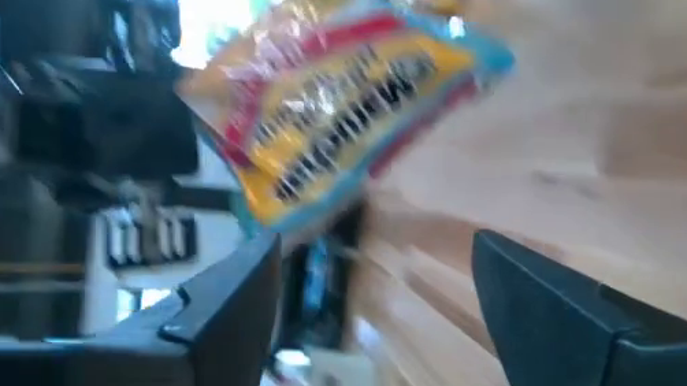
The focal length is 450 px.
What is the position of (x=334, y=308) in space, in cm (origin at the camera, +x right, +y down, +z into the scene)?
(-1.5, 18.4, 71.5)

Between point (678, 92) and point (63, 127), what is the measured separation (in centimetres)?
33.5

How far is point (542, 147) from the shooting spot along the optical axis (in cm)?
29.0

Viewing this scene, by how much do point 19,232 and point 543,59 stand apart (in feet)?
11.29

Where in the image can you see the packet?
(346, 97)

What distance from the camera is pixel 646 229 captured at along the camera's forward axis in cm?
21.1

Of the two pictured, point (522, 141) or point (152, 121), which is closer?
point (152, 121)

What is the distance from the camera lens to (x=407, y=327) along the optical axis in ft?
1.54

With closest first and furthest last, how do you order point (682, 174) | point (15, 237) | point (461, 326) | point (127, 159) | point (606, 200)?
point (682, 174) → point (606, 200) → point (127, 159) → point (461, 326) → point (15, 237)

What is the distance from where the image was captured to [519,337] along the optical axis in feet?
0.27

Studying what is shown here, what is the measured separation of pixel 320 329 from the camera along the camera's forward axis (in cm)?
73.7

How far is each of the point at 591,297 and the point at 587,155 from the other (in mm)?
210

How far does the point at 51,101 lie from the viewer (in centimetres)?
26.9

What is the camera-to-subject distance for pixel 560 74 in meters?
0.28

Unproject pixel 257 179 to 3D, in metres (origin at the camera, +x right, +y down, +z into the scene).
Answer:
(-0.039, -0.006, 0.202)

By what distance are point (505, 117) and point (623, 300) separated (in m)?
0.29

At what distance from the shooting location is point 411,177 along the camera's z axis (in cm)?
51.1

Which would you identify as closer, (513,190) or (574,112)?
(574,112)
